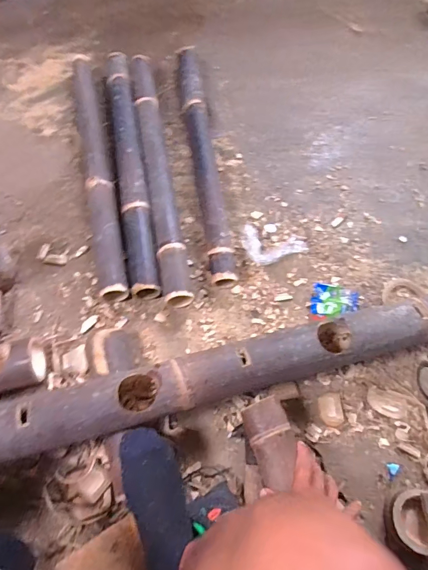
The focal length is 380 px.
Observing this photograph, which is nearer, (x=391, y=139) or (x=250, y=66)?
(x=391, y=139)

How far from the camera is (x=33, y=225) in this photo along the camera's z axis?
85.7cm

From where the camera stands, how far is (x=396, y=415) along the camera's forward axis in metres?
0.69

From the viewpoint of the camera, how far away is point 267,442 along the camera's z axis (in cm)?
59.2

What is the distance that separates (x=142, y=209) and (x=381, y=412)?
621 mm

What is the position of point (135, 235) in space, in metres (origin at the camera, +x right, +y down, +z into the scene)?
(-0.163, -0.102, 0.802)

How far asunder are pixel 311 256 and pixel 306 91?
1.803ft

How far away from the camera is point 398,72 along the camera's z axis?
1127 millimetres

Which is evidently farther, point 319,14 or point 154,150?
point 319,14

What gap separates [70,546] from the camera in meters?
0.60

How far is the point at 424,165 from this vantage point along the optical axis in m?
0.98

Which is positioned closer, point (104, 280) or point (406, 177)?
point (104, 280)

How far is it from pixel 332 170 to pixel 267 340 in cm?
53.7

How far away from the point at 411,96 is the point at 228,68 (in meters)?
0.53

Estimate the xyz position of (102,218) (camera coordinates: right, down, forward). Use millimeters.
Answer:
(-233, -138, 800)

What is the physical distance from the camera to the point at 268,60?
1.17 metres

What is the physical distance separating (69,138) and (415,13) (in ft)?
3.78

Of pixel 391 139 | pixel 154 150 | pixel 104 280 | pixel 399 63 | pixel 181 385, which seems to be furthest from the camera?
pixel 399 63

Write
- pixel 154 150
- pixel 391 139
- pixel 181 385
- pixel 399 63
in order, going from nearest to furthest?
pixel 181 385 < pixel 154 150 < pixel 391 139 < pixel 399 63

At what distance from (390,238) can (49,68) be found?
3.263 feet

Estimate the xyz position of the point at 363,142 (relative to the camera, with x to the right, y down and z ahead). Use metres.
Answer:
(0.394, -0.376, 1.014)

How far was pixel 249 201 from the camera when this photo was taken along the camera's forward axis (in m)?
0.91

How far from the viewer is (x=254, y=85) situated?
1.12 metres
